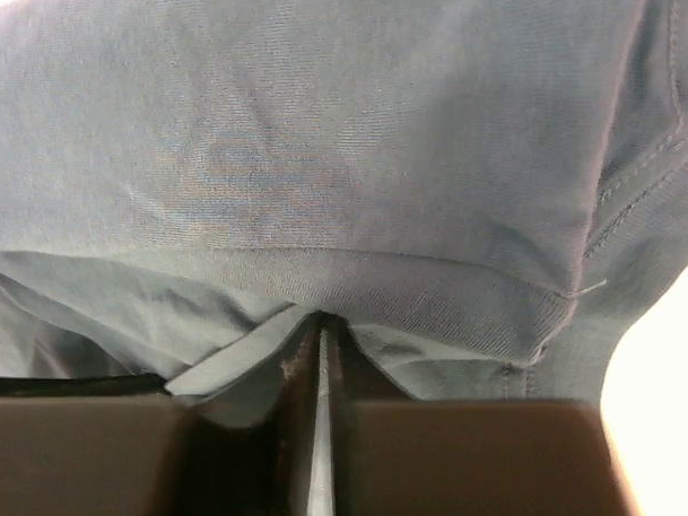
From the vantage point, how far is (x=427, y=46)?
10.6 cm

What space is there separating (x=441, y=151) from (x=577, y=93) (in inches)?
1.30

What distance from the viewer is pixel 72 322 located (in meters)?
0.192

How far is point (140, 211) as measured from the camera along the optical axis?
5.28 inches

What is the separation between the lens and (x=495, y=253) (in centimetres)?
11.8

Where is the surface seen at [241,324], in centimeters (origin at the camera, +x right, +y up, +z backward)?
(-3.7, -2.4, -15.9)

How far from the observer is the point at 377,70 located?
11.0cm

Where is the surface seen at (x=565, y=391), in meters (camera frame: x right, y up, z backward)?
(0.070, -0.042, -0.141)

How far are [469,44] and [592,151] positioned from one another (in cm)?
3.8

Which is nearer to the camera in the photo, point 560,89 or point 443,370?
point 560,89

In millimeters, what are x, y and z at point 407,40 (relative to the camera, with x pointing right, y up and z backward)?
(15, 52, -107)

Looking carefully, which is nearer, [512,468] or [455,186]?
[512,468]

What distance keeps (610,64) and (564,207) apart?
0.107ft

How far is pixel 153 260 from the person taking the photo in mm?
142

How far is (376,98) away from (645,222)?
2.92 inches

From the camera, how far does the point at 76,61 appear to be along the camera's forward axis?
126mm

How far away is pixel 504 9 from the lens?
3.90 inches

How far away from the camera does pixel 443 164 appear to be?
0.113 m

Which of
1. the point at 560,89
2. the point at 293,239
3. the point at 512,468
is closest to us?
the point at 512,468

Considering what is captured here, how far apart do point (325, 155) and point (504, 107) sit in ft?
0.149

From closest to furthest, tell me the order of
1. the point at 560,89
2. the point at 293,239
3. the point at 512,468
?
the point at 512,468 → the point at 560,89 → the point at 293,239

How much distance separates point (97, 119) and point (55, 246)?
0.049 meters

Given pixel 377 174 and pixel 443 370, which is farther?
pixel 443 370
